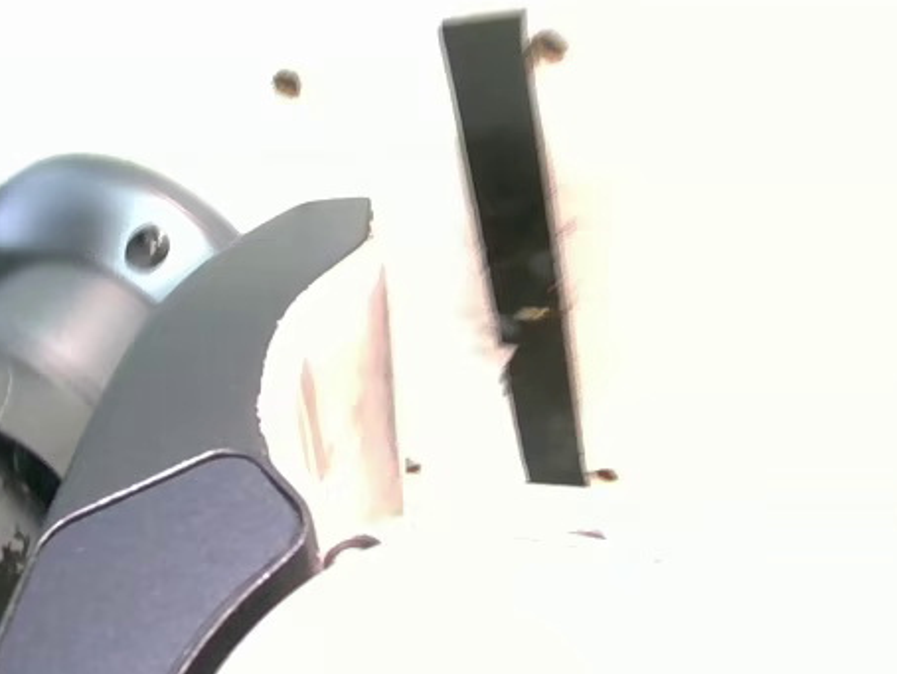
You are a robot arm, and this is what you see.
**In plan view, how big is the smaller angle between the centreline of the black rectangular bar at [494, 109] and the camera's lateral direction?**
79°

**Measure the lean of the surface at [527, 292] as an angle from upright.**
90°

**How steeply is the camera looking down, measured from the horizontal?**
49°

